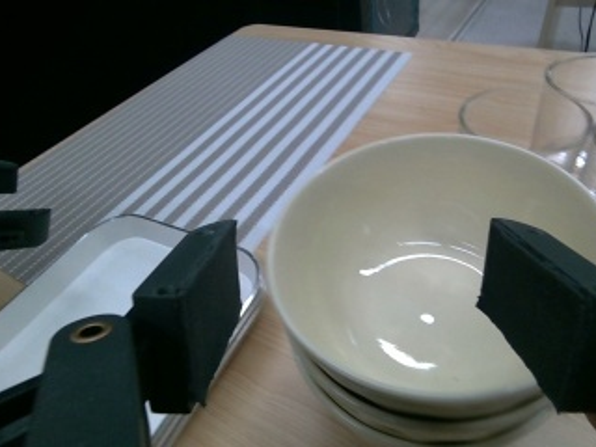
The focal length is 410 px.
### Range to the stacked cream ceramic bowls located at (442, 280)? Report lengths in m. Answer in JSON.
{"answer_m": 0.214}

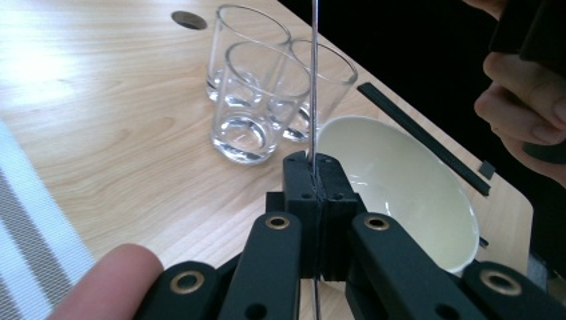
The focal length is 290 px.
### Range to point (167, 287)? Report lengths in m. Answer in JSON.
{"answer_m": 0.057}

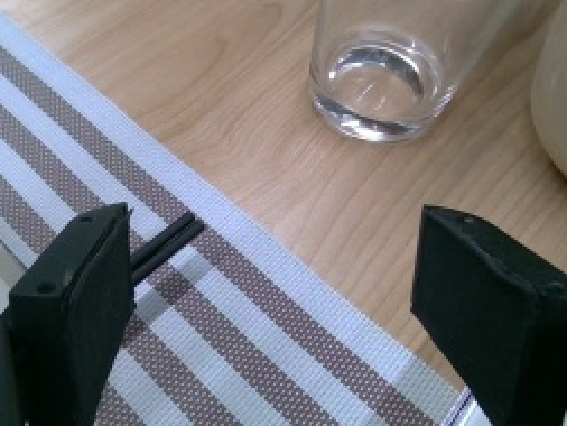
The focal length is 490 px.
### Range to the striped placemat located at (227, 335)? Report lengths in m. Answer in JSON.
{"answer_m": 0.177}

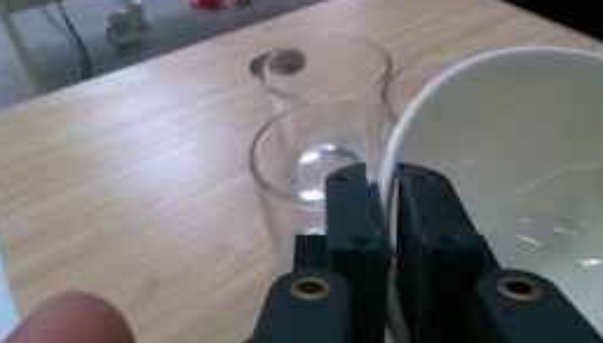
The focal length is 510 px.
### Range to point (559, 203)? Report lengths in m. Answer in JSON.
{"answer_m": 0.161}

